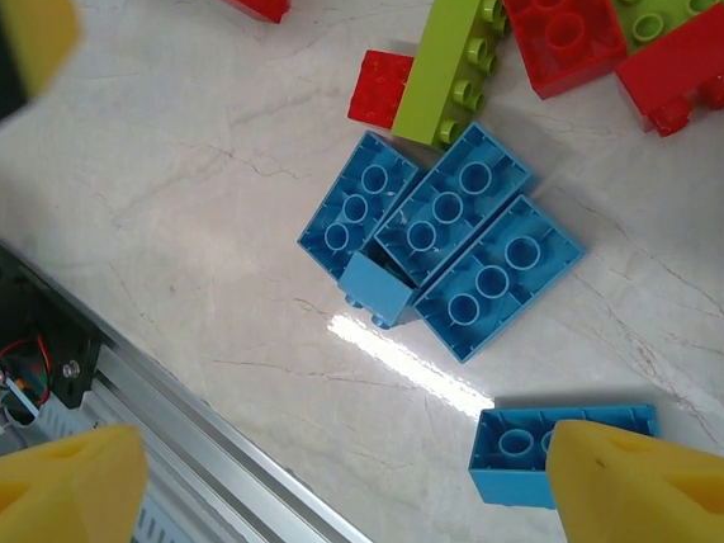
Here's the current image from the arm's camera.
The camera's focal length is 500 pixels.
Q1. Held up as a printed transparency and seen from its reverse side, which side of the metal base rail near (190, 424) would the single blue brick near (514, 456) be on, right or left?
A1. left

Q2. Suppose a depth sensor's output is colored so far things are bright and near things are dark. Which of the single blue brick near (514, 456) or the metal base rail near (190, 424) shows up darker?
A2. the single blue brick

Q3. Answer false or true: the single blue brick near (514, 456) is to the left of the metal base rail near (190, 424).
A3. false

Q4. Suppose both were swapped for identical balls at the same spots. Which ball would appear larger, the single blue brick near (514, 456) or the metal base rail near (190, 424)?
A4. the single blue brick

